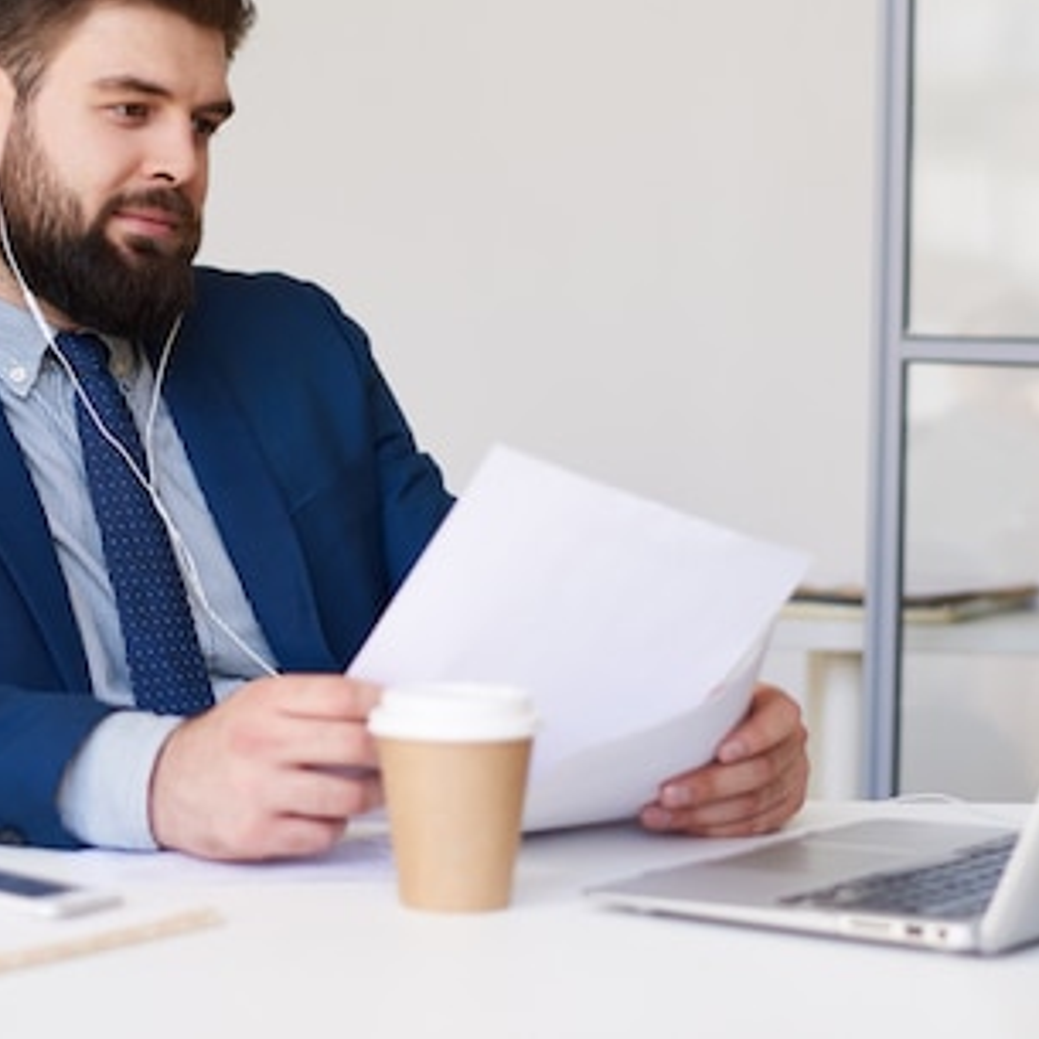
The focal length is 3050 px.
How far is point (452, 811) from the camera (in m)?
1.449
